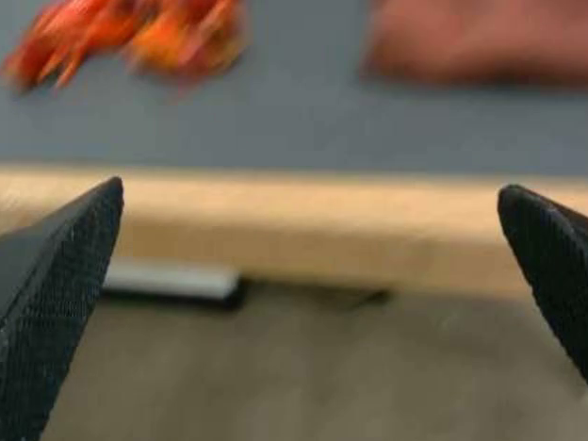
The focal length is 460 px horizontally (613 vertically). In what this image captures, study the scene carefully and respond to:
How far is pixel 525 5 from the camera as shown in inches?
10.83

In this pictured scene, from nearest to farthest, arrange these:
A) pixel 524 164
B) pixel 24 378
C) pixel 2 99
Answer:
pixel 24 378 < pixel 524 164 < pixel 2 99

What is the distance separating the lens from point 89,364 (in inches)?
45.46

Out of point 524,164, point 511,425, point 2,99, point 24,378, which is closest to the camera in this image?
point 24,378

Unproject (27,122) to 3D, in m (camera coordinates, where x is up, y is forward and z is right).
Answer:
(0.044, 0.269, -0.163)

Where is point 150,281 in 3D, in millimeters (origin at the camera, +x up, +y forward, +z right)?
(-127, 1267, -400)

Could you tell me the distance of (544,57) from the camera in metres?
0.230

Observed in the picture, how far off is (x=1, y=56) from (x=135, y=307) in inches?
38.40

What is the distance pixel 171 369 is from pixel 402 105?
3.298 ft

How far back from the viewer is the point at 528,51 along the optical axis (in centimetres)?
23.1

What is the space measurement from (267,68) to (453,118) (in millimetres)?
120

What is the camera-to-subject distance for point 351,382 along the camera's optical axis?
1084 millimetres

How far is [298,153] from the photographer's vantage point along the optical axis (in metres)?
0.222

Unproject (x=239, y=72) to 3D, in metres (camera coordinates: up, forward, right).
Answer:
(0.072, 0.292, -0.035)

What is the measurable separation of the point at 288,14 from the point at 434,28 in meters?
0.135

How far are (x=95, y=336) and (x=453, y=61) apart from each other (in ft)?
3.885

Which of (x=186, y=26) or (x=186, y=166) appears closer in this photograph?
(x=186, y=166)

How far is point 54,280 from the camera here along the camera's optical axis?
86 millimetres

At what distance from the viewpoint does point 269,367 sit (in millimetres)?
1121

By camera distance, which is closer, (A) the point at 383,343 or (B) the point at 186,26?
(B) the point at 186,26

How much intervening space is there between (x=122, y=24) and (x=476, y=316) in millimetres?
1065

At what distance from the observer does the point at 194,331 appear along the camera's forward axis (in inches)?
47.31

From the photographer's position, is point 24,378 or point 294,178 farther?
point 294,178
